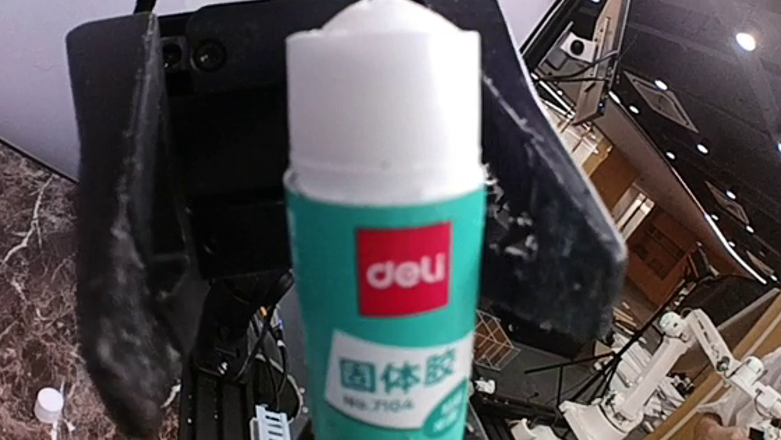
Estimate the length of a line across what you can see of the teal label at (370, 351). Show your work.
Physical size ≈ 2.2 cm
Edges: (307, 351), (472, 351)
Size in pixels = 472 − 307 = 165 px
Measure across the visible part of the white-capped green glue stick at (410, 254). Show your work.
Physical size ≈ 2.2 cm
Edges: (293, 254), (480, 254)
Size in pixels = 480 − 293 = 187 px
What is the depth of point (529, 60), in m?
0.719
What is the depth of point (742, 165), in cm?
383.8
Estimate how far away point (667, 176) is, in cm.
481.9
